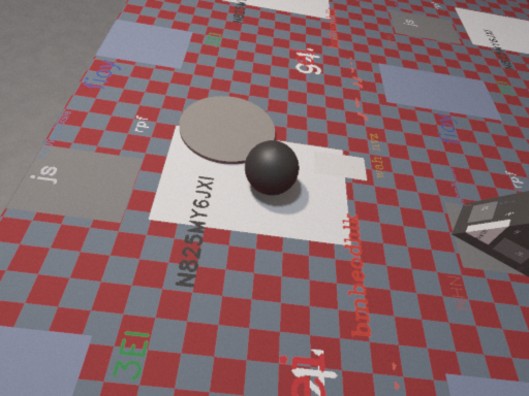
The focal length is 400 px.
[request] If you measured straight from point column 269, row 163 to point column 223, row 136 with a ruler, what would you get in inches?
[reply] 3
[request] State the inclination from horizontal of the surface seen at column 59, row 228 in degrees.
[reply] 0
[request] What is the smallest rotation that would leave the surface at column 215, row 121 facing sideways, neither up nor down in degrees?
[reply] 90
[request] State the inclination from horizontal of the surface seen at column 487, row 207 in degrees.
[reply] 54
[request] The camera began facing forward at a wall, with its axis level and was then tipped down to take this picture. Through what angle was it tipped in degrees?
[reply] 51
